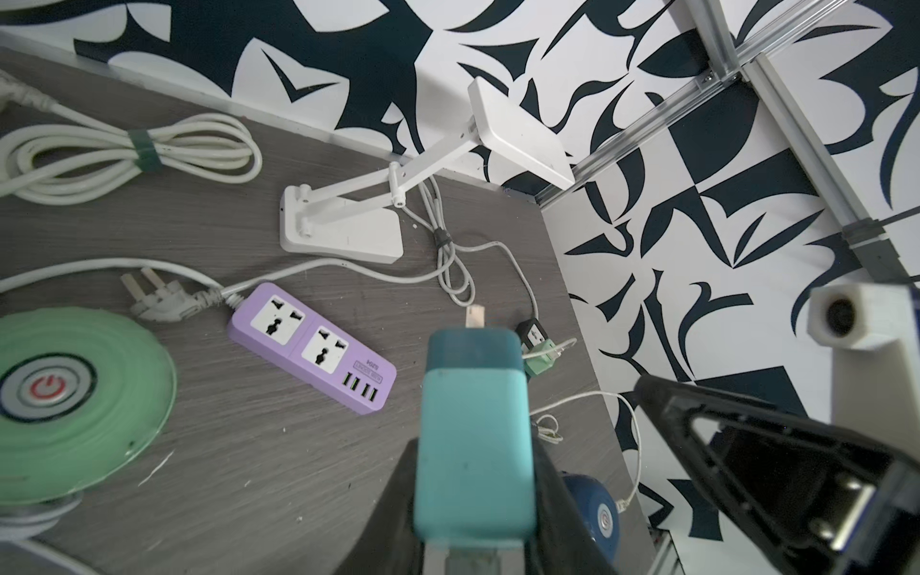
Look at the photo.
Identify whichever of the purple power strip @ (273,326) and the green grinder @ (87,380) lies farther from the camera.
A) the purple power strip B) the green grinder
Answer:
A
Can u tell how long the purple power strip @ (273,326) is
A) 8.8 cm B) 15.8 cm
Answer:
B
